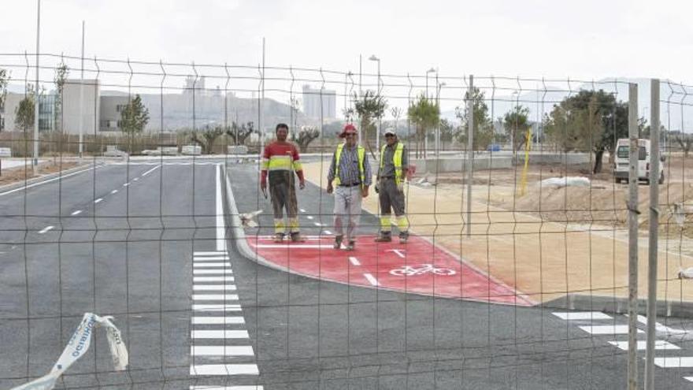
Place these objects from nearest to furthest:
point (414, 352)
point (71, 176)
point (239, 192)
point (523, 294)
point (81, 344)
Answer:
point (81, 344) < point (414, 352) < point (523, 294) < point (239, 192) < point (71, 176)

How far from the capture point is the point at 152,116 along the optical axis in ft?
23.3

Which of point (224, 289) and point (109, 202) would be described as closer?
point (224, 289)

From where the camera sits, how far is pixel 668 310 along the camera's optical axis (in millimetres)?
9328

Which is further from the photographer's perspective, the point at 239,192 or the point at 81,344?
the point at 239,192

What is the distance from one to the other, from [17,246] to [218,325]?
724 centimetres

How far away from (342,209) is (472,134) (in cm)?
252

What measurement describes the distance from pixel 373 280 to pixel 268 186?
16.3 feet

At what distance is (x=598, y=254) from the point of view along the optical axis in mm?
13727

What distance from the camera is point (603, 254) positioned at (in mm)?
13672

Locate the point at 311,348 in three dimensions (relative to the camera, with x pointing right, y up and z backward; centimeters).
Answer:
(-30, -132, -754)

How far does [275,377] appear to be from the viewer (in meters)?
6.63

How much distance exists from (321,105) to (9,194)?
83.3 feet

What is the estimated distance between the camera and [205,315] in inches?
353

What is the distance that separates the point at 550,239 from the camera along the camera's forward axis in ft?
51.8

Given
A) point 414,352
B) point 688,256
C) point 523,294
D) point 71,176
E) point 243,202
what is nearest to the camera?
point 414,352

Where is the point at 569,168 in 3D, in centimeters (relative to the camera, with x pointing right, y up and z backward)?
(1155, 138, -4547)

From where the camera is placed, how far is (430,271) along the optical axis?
12.0m

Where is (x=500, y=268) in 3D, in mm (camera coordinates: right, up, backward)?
(2148, -1022, -12266)

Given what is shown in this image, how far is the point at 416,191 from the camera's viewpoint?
31047 millimetres

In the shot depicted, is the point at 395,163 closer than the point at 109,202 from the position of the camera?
Yes

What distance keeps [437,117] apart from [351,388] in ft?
17.9

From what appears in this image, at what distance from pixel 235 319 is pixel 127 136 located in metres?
2.09
